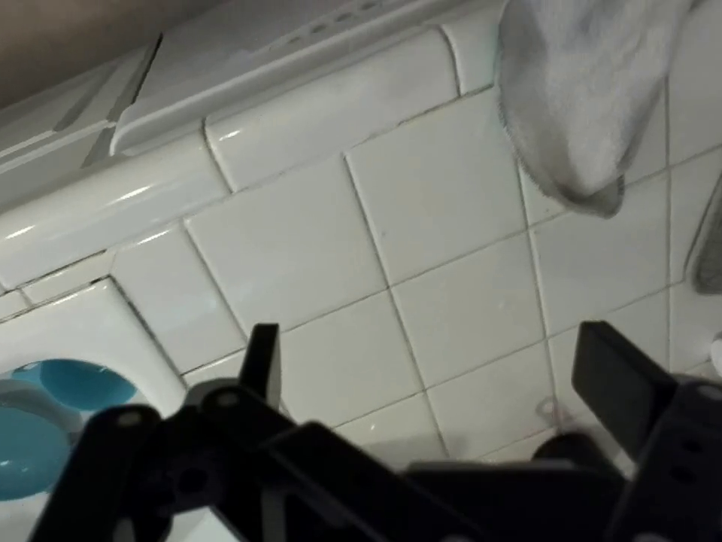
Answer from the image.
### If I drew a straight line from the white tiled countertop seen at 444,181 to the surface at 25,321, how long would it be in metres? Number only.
0.295

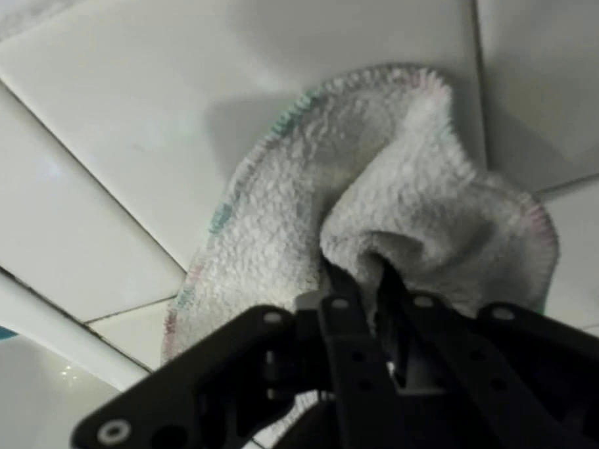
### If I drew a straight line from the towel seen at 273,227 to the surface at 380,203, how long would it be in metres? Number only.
0.033

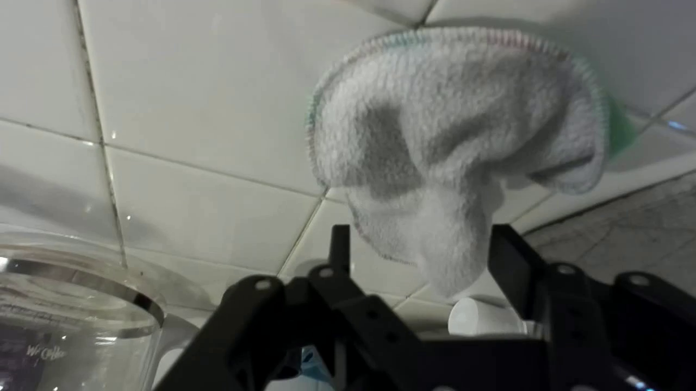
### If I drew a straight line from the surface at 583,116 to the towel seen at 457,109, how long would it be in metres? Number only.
0.047

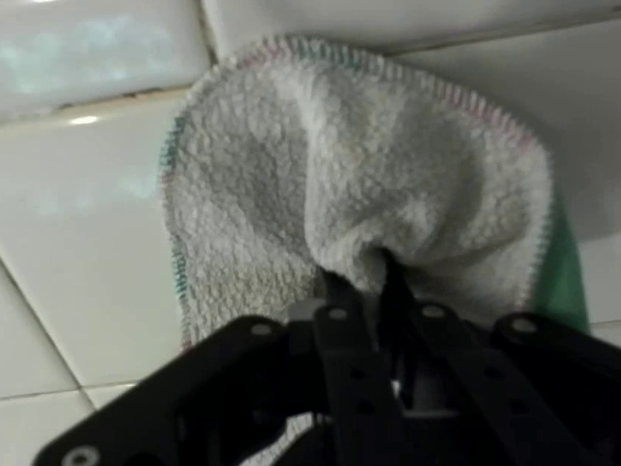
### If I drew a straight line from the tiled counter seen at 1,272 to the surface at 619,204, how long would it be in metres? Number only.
0.188

